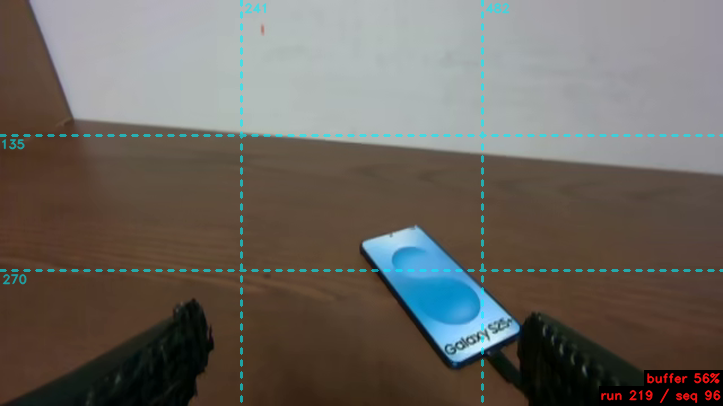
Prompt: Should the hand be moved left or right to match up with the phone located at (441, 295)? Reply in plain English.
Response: To bring the tool in line with the phone located at (441, 295), nudge it right.

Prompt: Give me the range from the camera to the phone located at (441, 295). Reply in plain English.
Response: The distance from the camera to the phone located at (441, 295) is 0.322 meters.

